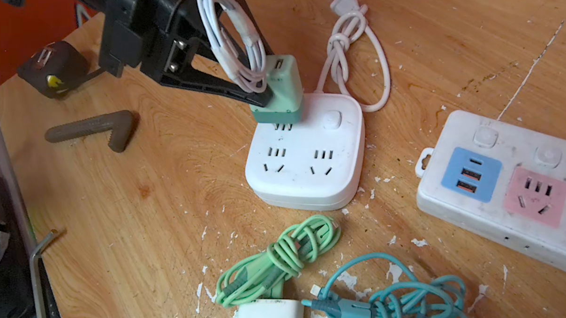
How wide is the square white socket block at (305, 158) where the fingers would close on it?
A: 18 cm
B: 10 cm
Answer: B
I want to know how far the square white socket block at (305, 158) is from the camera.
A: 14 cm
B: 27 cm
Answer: B
